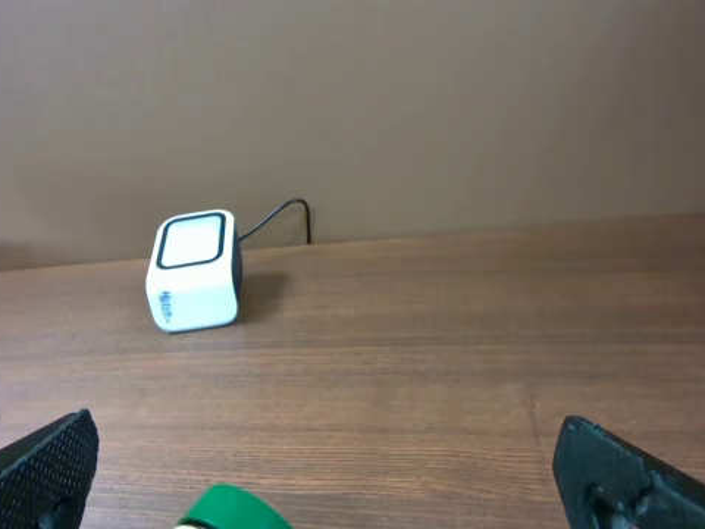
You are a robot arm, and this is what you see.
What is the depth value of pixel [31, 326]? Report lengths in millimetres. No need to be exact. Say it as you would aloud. Five hundred thirty-eight millimetres.
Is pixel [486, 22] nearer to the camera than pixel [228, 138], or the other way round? Pixel [486, 22].
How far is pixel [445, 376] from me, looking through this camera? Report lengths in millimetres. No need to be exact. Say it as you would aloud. Three hundred eighty-two millimetres.
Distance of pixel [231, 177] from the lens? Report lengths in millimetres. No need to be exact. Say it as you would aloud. Six hundred eleven millimetres.
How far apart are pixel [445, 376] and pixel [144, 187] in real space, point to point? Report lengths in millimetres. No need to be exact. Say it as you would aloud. Four hundred seventy-three millimetres.
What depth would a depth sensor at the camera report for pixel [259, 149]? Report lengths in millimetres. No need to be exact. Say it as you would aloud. Five hundred ninety millimetres.
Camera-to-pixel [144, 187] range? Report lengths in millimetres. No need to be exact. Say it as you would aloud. Six hundred twenty-eight millimetres.
